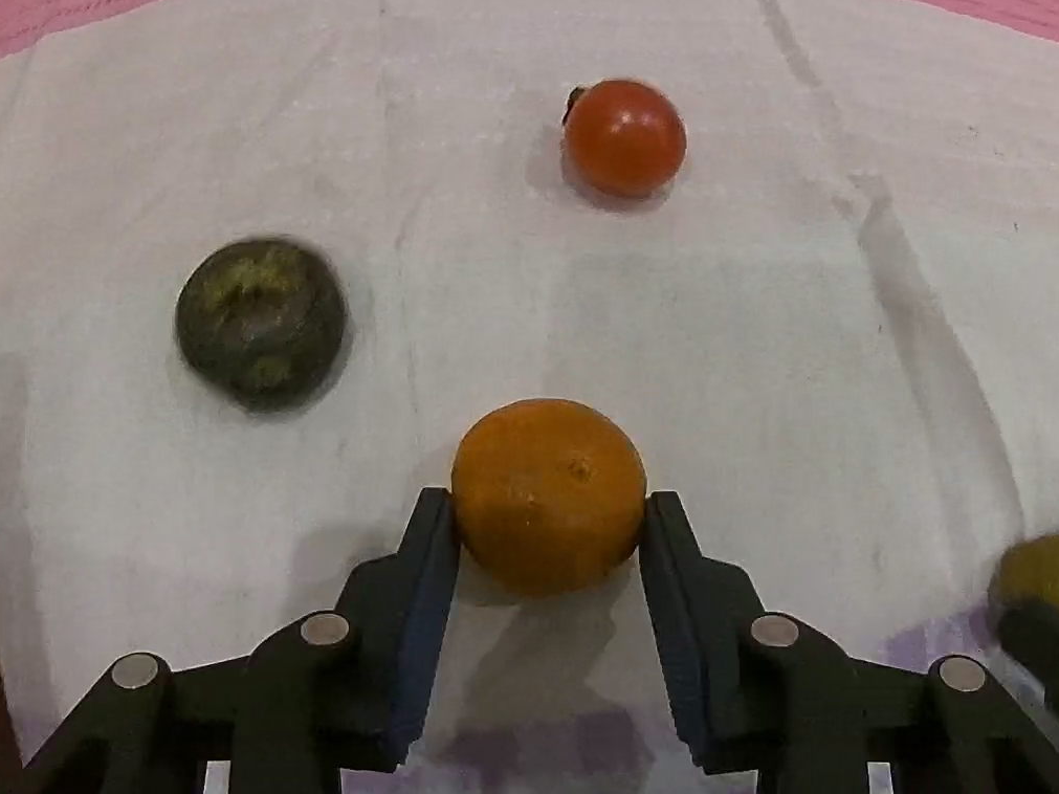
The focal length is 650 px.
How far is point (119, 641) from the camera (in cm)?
11.3
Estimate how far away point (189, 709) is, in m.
0.064
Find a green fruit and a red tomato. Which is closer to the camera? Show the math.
Green fruit: pixel (260, 312), depth ≈ 12.5 cm
Red tomato: pixel (626, 141), depth ≈ 15.2 cm
Comparison: 12.5 < 15.2
Closer: green fruit
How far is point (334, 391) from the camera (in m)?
0.143
